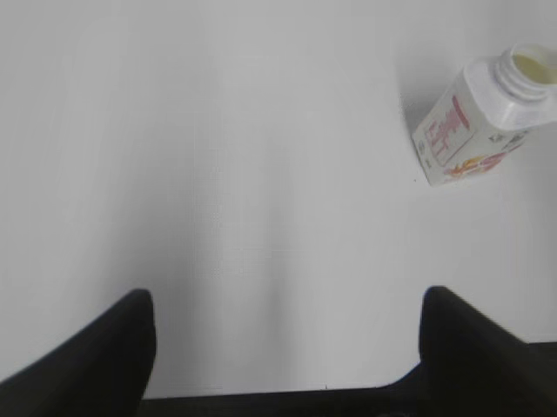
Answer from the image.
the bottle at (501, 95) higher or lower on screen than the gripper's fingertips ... higher
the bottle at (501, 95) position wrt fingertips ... right: 0.13m / up: 0.04m / forward: 0.16m
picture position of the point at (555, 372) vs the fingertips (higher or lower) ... lower
